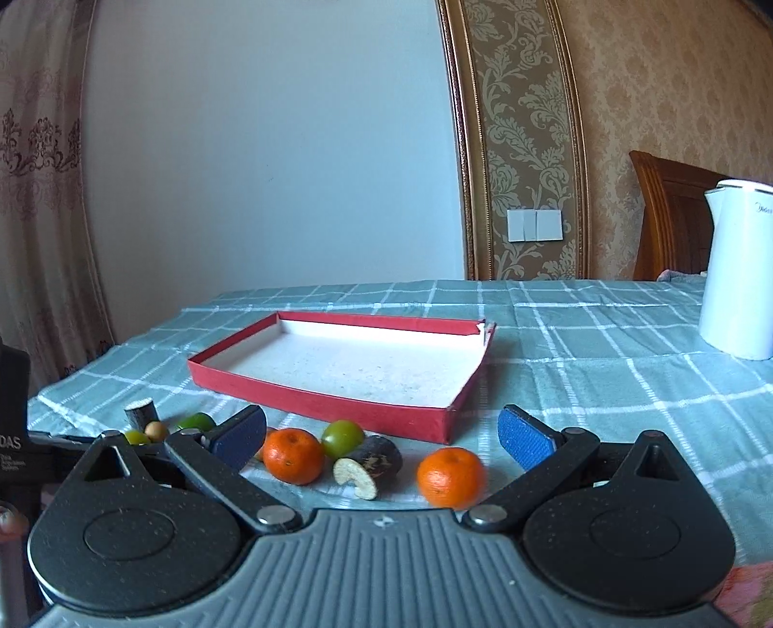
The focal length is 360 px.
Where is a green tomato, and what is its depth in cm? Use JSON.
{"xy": [342, 437], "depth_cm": 25.6}
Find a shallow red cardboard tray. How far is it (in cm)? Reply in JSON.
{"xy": [398, 376], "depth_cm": 39.4}
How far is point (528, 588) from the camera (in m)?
0.038
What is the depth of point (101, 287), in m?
0.997
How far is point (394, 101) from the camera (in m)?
0.873
